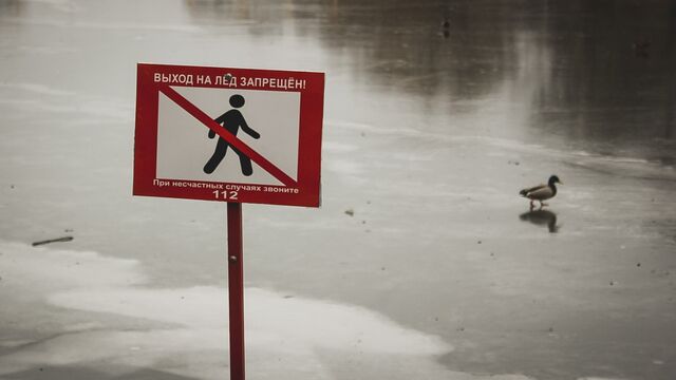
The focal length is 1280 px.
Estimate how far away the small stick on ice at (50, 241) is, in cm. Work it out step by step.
Edge pixels: (31, 244), (73, 237)
Real size ≈ 39.7 cm
Size in pixels = sqrt((73 - 31)^2 + (244 - 237)^2) = 43 px
Depth = focal length * real size / size in pixels = 1280 * 39.7 / 43 = 1181.8 cm
